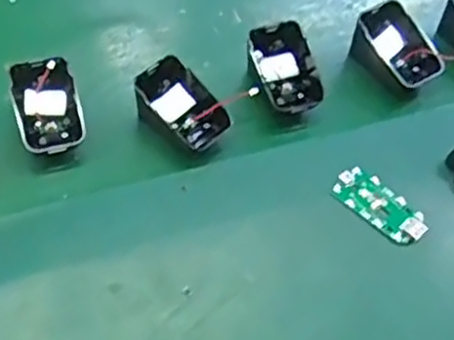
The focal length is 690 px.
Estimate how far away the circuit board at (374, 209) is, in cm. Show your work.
Endpoints: (338, 174), (421, 238)
Actual span ≈ 7.0 cm
Span in the image = √((421 − 338)² + (238 − 174)²) = 105 px
Depth = focal length × actual span ÷ span in the image = 690 × 7.0 ÷ 105 = 46.0 cm
